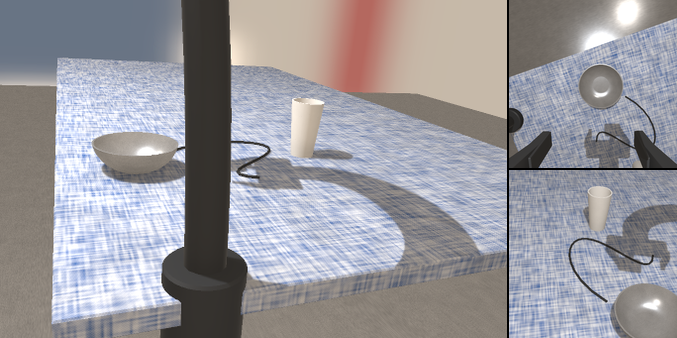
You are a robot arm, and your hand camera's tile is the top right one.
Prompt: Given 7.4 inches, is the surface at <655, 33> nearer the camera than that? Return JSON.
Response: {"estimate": false}

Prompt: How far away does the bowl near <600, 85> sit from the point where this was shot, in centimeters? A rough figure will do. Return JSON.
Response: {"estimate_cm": 44}

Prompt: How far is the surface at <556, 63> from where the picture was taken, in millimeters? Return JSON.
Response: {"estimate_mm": 444}

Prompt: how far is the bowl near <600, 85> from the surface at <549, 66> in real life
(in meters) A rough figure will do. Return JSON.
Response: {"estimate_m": 0.19}

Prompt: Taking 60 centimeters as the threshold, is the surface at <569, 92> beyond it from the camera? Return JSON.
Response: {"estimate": false}

